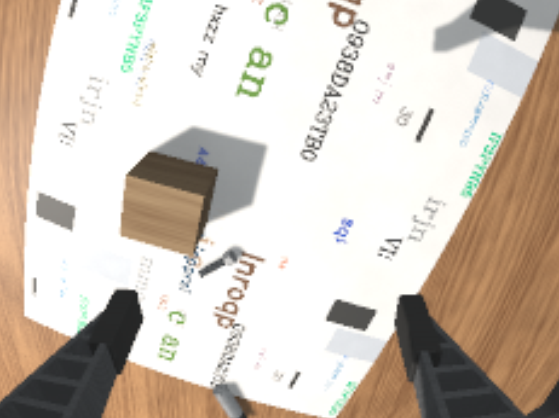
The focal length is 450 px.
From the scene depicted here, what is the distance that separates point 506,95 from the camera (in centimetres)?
25.4

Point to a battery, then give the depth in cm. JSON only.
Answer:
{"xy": [231, 404], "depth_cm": 37.1}

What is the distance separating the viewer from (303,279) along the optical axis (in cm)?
32.2

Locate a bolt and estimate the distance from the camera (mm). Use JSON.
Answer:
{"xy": [219, 264], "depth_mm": 312}

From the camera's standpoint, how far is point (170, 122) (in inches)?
10.89

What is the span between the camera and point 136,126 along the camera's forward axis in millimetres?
279

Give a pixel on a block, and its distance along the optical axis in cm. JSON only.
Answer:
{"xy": [168, 201], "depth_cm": 25.2}

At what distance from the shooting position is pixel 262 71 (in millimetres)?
259
